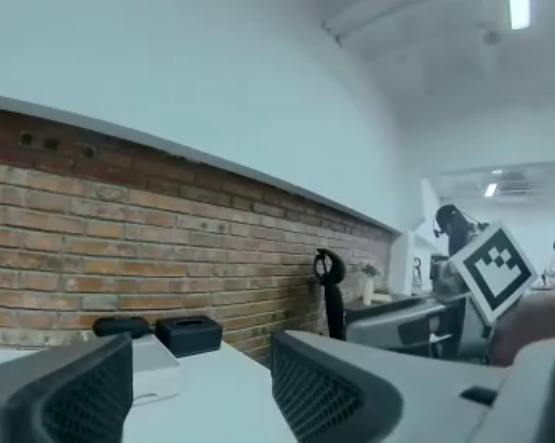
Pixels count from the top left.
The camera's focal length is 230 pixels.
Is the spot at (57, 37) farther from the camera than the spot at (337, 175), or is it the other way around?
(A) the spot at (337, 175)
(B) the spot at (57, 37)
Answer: A
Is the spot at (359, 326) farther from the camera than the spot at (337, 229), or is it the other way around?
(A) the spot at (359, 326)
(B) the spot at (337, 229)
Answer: B
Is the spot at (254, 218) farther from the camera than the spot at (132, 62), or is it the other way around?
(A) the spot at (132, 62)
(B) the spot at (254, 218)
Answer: B
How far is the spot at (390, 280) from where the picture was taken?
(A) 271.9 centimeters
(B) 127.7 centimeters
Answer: A
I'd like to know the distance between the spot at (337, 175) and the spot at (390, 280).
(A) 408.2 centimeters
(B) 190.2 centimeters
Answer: B
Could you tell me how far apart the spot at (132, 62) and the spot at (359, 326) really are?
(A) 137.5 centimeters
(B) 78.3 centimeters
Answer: B
